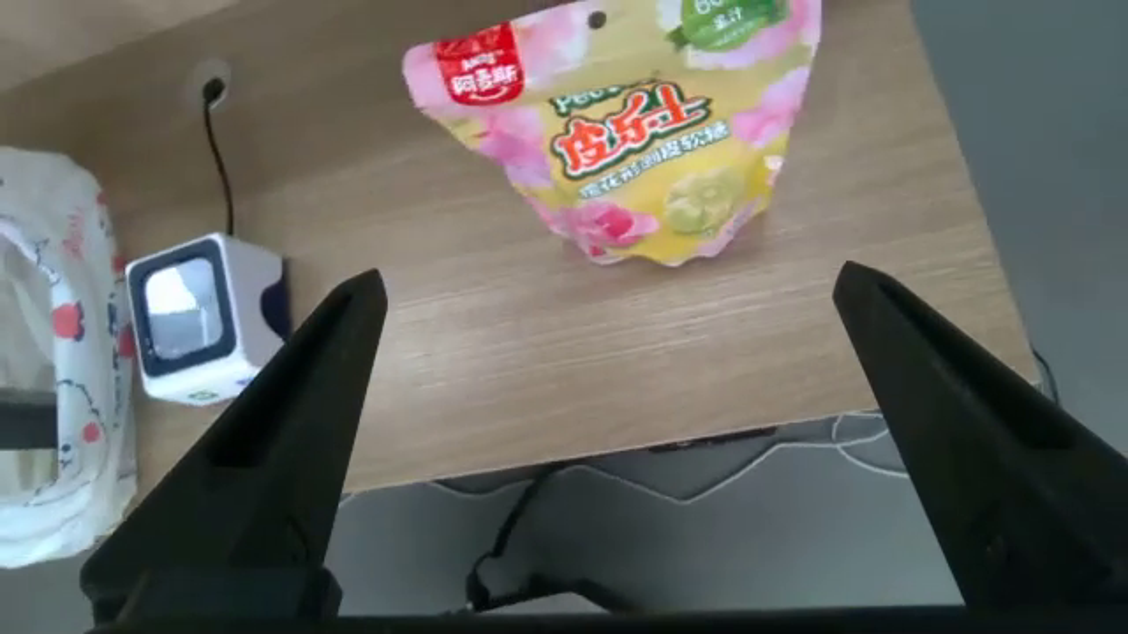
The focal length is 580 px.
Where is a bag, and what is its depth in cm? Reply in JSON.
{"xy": [57, 516], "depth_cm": 43.7}
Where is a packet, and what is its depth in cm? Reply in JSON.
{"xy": [624, 99], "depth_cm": 27.6}
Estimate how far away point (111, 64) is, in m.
0.608
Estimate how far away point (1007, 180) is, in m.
1.038
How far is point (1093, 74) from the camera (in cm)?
103.3
